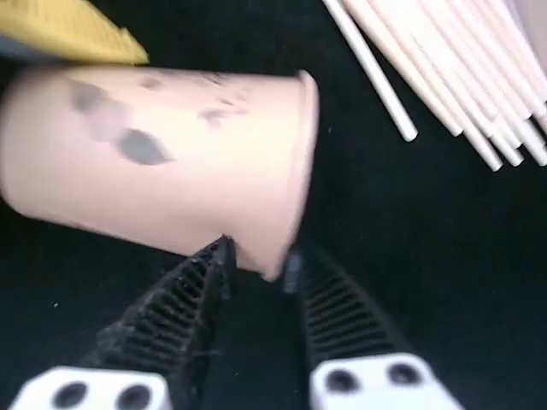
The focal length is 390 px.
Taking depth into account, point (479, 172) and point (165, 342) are 6.8 in apart.
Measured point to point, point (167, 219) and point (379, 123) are 4.2 in apart.
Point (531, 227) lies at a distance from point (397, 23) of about 5.0 in.
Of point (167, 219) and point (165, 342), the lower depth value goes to point (165, 342).
